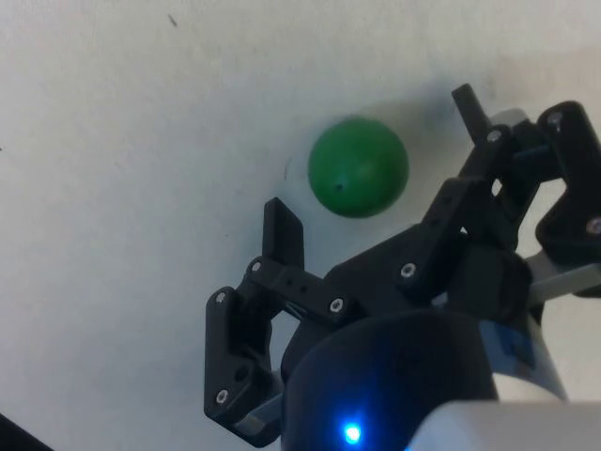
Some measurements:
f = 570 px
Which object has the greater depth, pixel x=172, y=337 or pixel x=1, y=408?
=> pixel x=1, y=408
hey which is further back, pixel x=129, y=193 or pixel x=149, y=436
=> pixel x=149, y=436
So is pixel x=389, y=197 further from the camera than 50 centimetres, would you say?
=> nope
